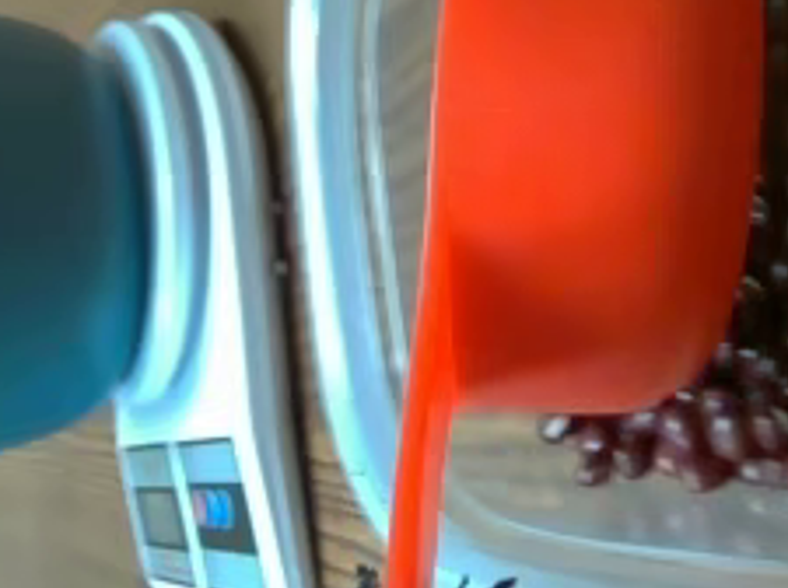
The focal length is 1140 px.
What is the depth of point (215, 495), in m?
0.387
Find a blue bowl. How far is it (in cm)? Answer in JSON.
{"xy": [19, 134], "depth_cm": 34.7}
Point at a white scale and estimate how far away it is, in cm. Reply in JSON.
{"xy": [208, 425], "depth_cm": 38.5}
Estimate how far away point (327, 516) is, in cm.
35.7
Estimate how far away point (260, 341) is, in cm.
36.5
